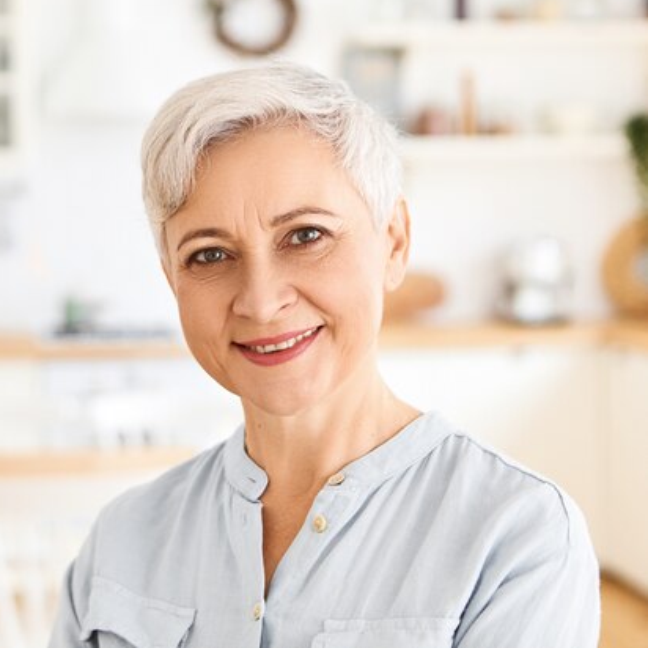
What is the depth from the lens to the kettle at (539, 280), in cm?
540.2
